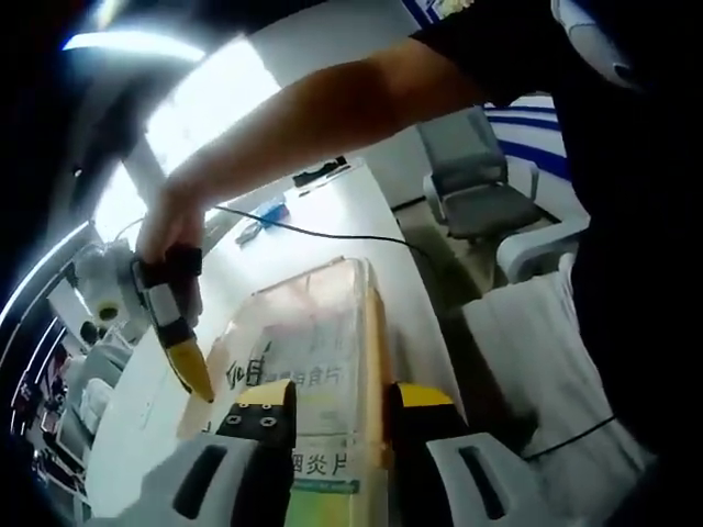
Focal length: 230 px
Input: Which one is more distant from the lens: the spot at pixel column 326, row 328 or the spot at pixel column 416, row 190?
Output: spot at pixel column 416, row 190
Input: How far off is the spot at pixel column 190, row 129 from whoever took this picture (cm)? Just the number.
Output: 165.9
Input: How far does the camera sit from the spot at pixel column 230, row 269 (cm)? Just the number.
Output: 73.6
